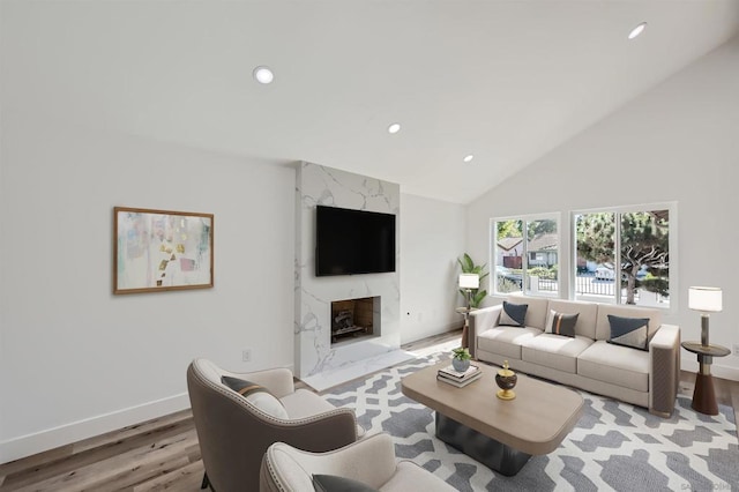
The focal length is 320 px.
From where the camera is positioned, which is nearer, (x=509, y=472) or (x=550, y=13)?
(x=509, y=472)

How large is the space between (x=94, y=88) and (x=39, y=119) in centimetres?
50

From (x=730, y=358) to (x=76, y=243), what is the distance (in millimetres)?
6639

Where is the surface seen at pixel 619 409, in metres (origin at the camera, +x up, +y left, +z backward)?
(-1.50, -2.30, -2.91)

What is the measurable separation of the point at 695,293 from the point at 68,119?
5.57 metres

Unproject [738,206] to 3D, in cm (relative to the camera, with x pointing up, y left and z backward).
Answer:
(45, -418, -359)

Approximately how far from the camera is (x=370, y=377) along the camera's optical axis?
3688 millimetres

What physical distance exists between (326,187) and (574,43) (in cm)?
287

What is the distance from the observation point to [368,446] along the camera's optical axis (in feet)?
4.55

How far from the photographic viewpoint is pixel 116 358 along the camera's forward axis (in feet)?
8.64

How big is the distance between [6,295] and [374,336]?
3.58m

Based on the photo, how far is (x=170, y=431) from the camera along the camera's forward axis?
2600mm

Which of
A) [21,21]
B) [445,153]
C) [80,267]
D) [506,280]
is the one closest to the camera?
[21,21]

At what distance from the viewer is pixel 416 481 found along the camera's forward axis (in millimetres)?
1406

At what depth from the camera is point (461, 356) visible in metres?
2.62

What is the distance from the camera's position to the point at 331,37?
7.75ft

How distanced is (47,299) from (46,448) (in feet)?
3.61

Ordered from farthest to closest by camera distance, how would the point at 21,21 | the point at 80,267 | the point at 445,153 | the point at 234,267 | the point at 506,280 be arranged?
1. the point at 506,280
2. the point at 445,153
3. the point at 234,267
4. the point at 80,267
5. the point at 21,21

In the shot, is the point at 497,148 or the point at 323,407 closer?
the point at 323,407

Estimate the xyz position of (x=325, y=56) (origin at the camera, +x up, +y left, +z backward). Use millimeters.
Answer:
(1488, 348, -2484)

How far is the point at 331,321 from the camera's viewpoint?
4293 mm

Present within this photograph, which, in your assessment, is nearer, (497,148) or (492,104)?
(492,104)

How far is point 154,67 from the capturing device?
2.25m
